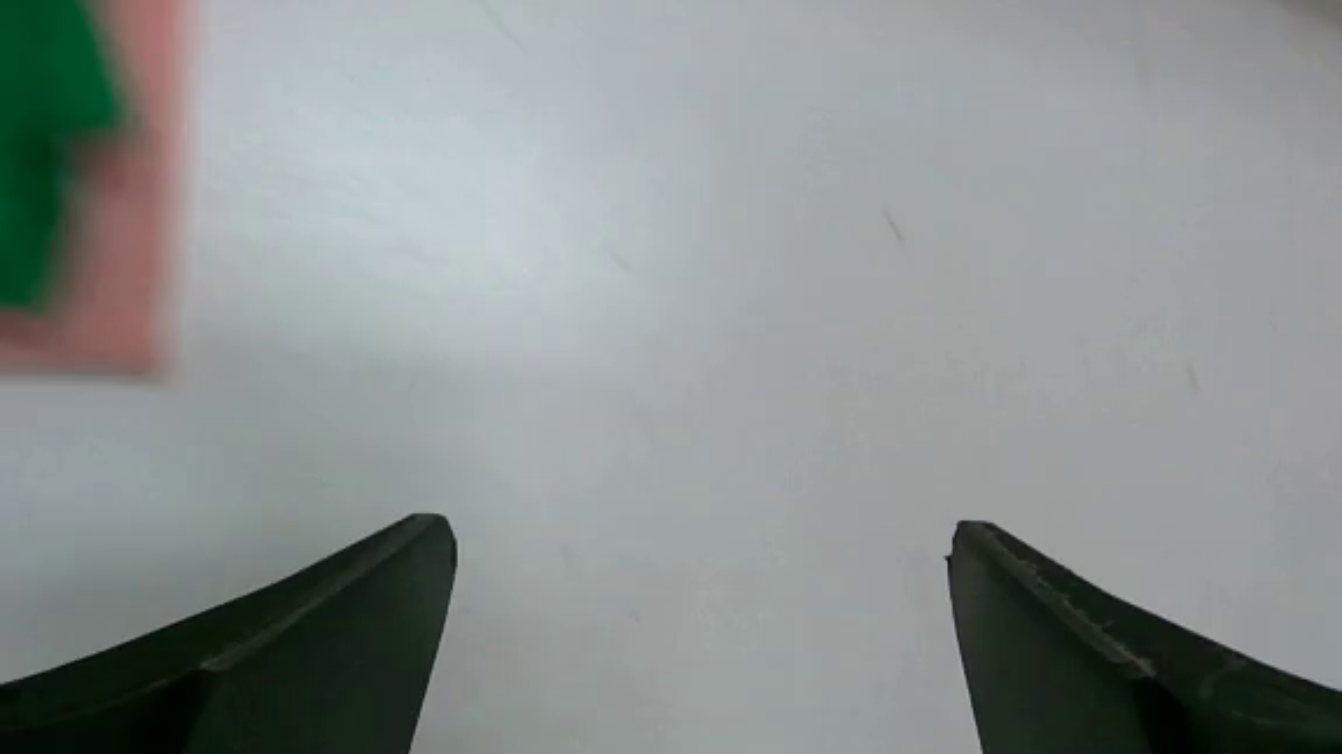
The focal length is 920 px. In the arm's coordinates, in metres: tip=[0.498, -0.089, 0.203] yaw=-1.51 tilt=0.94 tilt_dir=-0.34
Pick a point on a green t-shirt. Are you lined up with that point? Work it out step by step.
Green t-shirt: pixel (38, 78)
Spot straight below the gripper: (461, 461)
Gap right in the image: about -0.116 m
Gap up in the image: about 0.114 m
Image right, in the arm's axes = (cos(yaw), sin(yaw)) = (cos(-1.51), sin(-1.51)) = (0.061, -0.998)
Image up, in the arm's axes = (-sin(yaw), cos(yaw)) = (0.998, 0.061)
Move = gap right * image right + gap up * image up = -0.116 * (0.061, -0.998) + 0.114 * (0.998, 0.061) = (0.107, 0.123) m
Goal = tip + move = (0.498, -0.089) + (0.107, 0.123) = (0.605, 0.034) m
Distance to move = sqrt(0.107^2 + 0.123^2) = 0.163 m
Lined up (within 0.02 m)? 0.163 >= 0.02, so no
